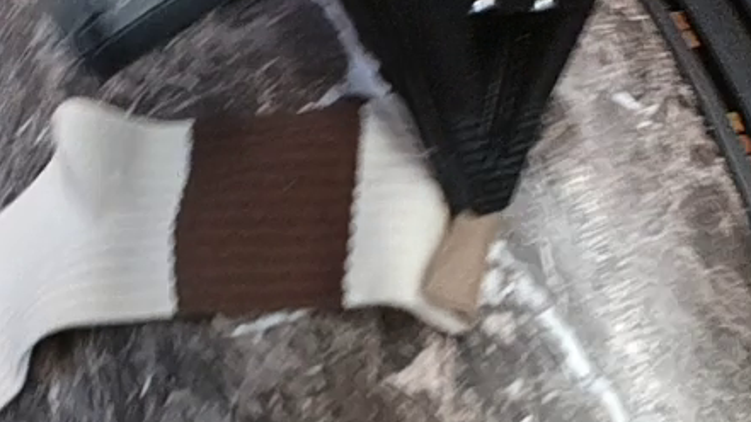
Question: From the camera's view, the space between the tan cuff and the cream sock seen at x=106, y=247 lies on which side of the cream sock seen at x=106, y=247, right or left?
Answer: Right.

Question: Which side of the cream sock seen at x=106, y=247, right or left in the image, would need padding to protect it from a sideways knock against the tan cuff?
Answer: Right.

